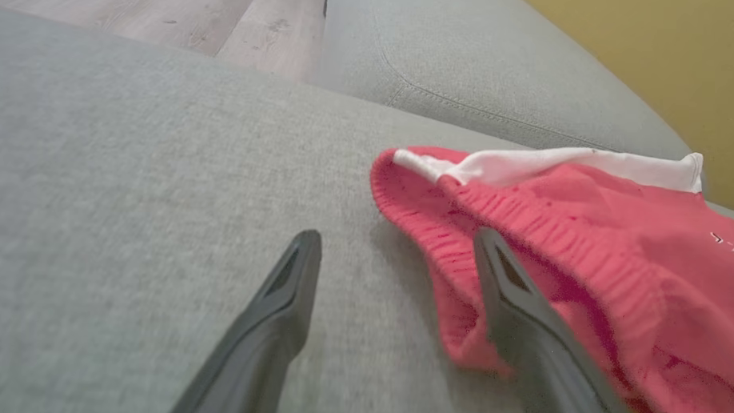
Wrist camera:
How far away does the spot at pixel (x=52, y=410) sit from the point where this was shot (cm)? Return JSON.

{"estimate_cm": 8.2}

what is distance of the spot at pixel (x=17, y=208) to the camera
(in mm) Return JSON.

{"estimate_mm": 115}

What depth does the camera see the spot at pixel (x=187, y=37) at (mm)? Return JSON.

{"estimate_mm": 1052}

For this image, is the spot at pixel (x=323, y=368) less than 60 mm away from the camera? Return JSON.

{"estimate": false}

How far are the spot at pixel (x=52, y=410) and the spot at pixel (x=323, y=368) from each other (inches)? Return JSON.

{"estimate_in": 2.3}

